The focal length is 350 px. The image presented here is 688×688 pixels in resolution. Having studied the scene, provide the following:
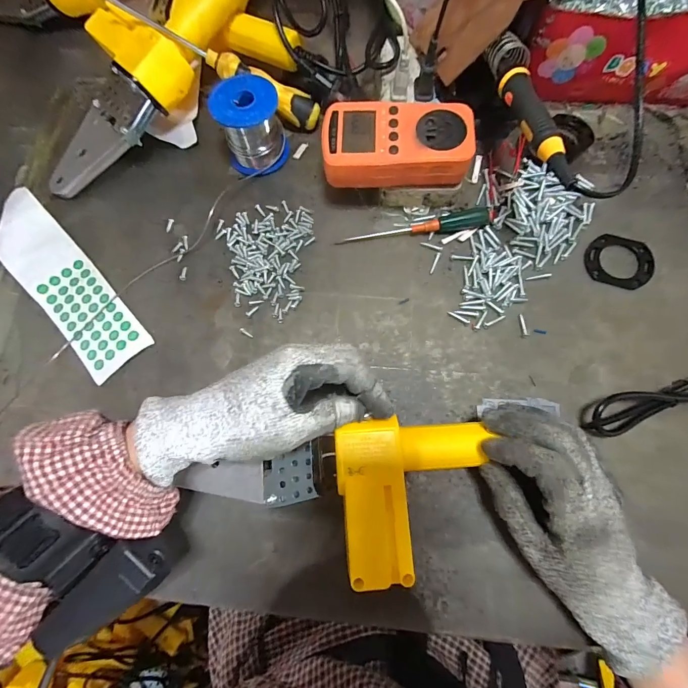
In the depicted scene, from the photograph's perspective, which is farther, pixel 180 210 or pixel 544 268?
pixel 180 210

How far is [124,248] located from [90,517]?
25.9 centimetres

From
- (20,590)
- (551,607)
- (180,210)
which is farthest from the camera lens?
(180,210)

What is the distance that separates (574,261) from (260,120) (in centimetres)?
32.0

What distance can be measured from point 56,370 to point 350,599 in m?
0.323

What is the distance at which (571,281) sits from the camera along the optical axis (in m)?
0.330

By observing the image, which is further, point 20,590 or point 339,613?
point 339,613

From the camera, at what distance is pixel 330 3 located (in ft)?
1.214

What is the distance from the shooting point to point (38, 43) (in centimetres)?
42.5

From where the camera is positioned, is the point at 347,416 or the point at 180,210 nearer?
the point at 347,416

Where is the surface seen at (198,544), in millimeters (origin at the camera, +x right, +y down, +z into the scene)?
(-118, 162, 286)

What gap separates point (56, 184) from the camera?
36.0 centimetres

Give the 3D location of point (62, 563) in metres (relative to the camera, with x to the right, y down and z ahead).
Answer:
(-0.163, 0.127, 0.205)

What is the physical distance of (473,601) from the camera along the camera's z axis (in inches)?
10.60

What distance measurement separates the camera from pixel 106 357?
1.054ft

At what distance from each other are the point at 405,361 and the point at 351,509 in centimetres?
13.4

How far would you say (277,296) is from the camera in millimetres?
337

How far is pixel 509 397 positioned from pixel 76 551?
32.3cm

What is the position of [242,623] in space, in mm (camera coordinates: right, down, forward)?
(-115, 318, 403)

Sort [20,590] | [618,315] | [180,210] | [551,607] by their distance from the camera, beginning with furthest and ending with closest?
[180,210] > [618,315] > [551,607] > [20,590]

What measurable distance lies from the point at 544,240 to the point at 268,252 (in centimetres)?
26.7

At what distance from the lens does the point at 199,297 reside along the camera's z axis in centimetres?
34.1

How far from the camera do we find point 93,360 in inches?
12.74
